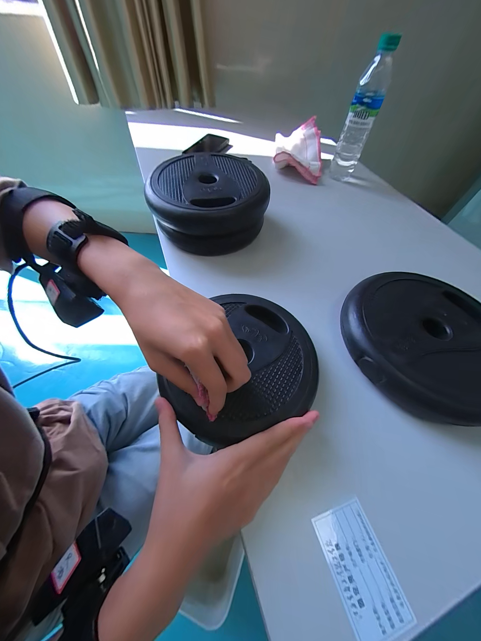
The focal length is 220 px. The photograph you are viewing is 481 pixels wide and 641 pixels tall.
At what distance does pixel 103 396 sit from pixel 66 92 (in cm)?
121.8

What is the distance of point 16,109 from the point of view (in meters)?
0.930

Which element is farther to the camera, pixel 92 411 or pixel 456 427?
pixel 92 411

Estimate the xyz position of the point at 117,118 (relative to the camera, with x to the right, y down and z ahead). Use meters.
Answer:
(-0.496, -0.819, 0.875)

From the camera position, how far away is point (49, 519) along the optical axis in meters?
0.269

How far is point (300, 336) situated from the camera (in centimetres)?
26.2

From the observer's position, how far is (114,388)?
0.471 metres

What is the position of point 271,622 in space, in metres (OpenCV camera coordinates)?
(0.023, 0.227, 0.163)

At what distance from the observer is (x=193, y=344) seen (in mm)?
154

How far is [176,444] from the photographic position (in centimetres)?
19.3

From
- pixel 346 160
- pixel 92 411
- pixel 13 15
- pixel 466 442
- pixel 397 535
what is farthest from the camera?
pixel 13 15

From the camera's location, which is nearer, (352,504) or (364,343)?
(352,504)

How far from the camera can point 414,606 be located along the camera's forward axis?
172 mm

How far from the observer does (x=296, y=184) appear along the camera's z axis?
53.5 cm

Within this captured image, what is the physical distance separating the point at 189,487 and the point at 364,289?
30.2cm

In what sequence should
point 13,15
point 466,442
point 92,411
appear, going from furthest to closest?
1. point 13,15
2. point 92,411
3. point 466,442

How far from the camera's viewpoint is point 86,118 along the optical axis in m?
0.916

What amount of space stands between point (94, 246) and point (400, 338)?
334 millimetres

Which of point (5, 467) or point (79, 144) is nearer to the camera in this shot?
point (5, 467)

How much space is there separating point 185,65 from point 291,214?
888 mm

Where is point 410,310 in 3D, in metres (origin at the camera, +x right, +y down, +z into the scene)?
(0.221, -0.013, 0.282)

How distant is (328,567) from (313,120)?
31.47 inches

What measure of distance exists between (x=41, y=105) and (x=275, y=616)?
161.5 cm
